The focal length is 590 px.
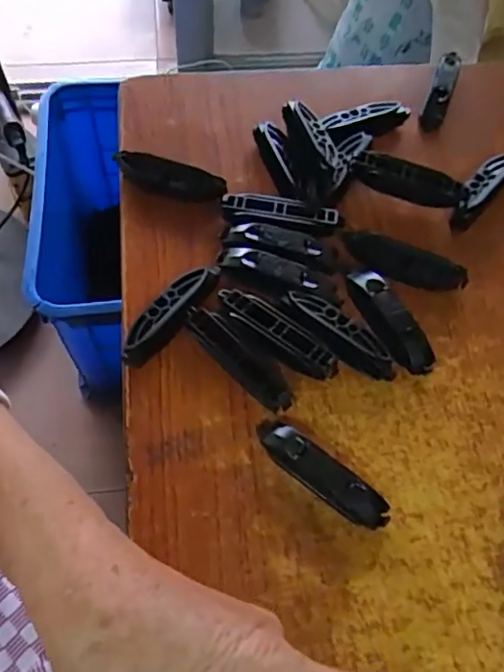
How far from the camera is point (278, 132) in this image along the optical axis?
1.394 feet

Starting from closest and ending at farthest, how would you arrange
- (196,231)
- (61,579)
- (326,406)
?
(61,579), (326,406), (196,231)

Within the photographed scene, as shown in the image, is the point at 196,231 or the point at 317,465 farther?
the point at 196,231

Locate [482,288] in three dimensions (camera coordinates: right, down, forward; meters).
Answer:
(0.151, -0.031, 0.387)

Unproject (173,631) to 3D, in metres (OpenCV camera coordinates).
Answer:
(-0.026, 0.098, 0.193)

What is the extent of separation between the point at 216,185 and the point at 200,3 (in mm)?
1100

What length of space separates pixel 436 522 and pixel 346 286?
0.492ft

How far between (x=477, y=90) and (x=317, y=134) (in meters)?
0.16

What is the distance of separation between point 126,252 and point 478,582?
28.3 cm

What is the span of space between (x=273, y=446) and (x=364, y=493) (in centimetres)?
5.4

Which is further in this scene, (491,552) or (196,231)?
(196,231)

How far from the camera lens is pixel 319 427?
0.34 metres

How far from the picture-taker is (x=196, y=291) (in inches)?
14.12

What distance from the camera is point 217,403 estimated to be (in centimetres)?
34.4

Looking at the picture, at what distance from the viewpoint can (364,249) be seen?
1.257 ft

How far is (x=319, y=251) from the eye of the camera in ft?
1.23

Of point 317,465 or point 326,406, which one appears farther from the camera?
point 326,406

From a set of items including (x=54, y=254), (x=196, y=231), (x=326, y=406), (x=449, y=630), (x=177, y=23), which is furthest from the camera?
(x=177, y=23)

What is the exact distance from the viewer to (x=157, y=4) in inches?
53.30

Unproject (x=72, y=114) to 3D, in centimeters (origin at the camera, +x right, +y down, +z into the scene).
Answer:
(-27.5, -33.8, 90.0)

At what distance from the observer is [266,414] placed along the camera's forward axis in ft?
1.11

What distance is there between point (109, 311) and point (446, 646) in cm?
52.0

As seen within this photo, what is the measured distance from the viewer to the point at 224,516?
0.31 metres
